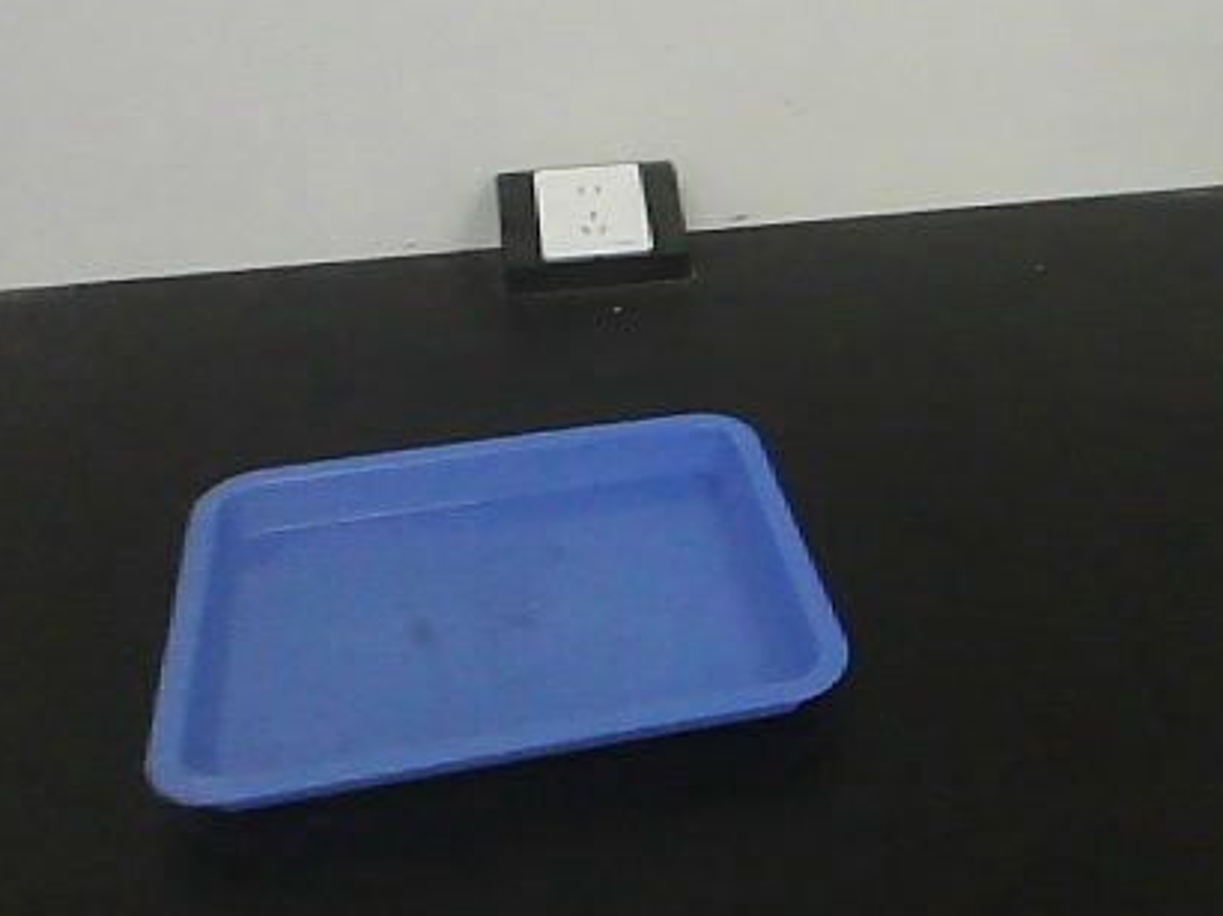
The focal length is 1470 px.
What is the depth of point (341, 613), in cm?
81.2
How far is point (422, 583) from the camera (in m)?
0.833
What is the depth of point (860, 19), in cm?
117.8
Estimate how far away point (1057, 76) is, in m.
1.237
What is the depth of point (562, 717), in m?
0.740
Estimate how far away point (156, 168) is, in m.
1.105
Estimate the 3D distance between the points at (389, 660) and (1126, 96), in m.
0.783
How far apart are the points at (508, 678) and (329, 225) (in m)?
0.502
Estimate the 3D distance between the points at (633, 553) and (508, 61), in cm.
43.5
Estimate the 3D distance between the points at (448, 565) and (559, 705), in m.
0.140
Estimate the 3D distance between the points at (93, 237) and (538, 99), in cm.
35.0
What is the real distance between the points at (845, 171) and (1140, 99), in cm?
26.4
